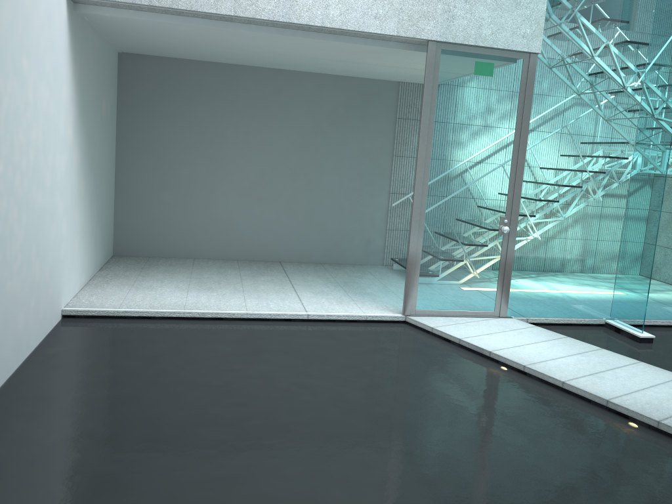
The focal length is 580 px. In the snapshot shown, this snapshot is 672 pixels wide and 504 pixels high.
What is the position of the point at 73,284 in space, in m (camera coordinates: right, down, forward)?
(-1.92, 0.38, 4.24)

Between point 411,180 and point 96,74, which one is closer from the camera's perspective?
point 96,74

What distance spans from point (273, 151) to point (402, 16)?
2.34 m

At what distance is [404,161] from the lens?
6.34 metres

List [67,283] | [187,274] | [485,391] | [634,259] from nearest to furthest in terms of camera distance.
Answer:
[485,391]
[67,283]
[634,259]
[187,274]

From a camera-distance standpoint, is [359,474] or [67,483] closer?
[67,483]

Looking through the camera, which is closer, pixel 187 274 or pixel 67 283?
pixel 67 283

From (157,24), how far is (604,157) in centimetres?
355

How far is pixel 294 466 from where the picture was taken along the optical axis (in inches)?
91.3

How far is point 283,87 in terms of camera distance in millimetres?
5976

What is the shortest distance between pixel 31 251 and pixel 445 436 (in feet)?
7.91

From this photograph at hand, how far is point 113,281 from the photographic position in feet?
15.9

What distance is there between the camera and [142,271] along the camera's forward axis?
5.27m

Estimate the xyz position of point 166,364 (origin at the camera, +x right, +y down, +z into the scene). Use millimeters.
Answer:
(-956, 748, 3277)

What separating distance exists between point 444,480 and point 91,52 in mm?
3951

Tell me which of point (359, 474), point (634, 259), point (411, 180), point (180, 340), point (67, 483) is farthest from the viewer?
point (411, 180)

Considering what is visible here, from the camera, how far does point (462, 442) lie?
2.63 meters

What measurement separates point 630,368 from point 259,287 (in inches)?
113

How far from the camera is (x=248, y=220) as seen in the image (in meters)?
6.10

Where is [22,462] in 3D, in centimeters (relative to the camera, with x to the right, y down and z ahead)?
(-118, 87, 220)

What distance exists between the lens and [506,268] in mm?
4571

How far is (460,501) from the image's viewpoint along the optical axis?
7.11ft

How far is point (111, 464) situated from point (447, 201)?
9.78 feet
